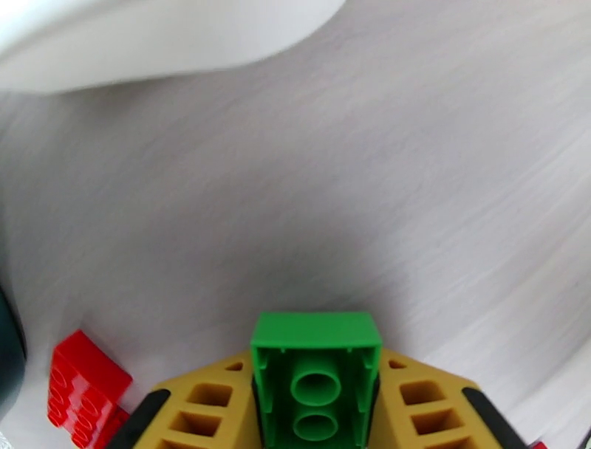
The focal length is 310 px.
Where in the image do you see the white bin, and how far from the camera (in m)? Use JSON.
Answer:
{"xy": [148, 36], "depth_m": 0.058}

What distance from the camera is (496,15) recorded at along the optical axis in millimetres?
78

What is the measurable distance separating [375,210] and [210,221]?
0.046 m

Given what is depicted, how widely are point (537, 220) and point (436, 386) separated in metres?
0.069

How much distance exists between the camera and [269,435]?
0.221 ft

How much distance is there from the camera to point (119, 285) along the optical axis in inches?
3.38

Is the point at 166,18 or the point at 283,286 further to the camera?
the point at 283,286

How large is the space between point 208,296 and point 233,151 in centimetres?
4.2

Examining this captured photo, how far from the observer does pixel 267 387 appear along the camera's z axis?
0.222 feet

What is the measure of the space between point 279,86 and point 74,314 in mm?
108

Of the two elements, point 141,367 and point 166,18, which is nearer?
point 166,18

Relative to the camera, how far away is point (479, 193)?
0.278 ft

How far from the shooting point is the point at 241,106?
8.1cm

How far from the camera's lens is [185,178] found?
0.083m

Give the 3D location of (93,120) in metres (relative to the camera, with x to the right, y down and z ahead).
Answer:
(-0.069, -0.032, 0.079)

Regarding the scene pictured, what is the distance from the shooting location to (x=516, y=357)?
3.65 inches

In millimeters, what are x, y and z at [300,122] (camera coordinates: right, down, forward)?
(-1, -26, 82)
